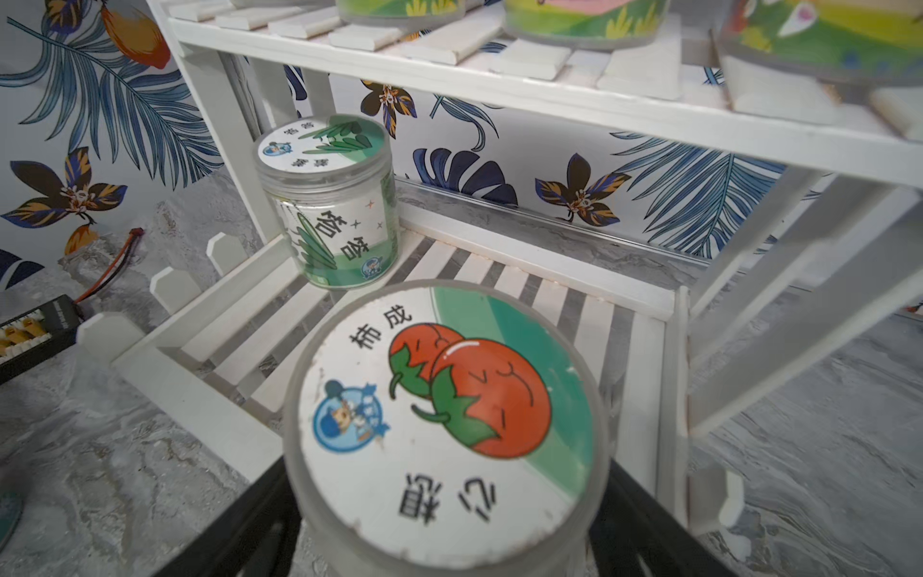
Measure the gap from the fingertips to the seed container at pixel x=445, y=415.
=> approximately 37 millimetres
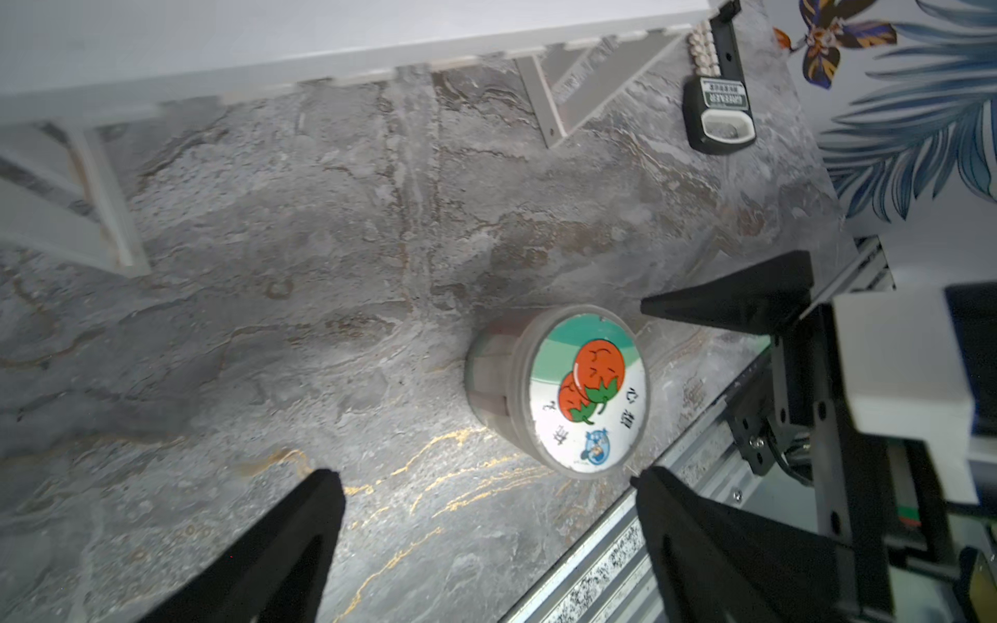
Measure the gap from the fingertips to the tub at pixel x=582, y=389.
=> approximately 97 millimetres
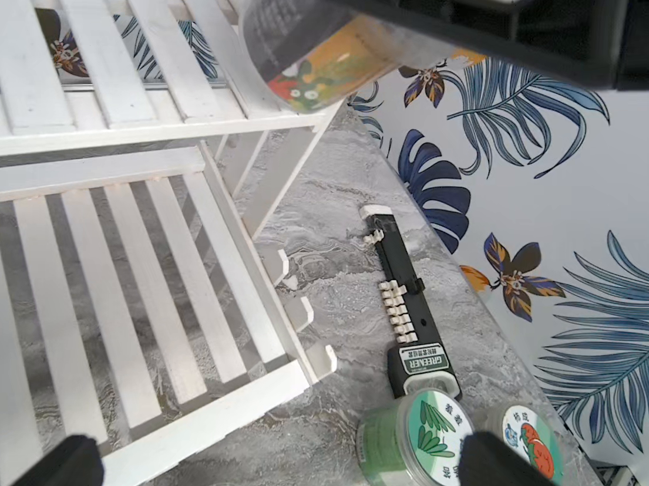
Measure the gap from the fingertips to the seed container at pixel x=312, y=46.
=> approximately 141 millimetres
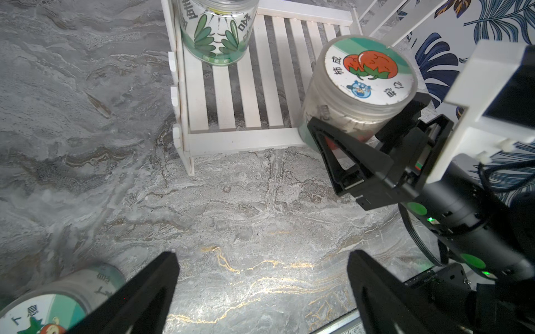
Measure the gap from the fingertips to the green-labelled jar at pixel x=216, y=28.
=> approximately 194 millimetres
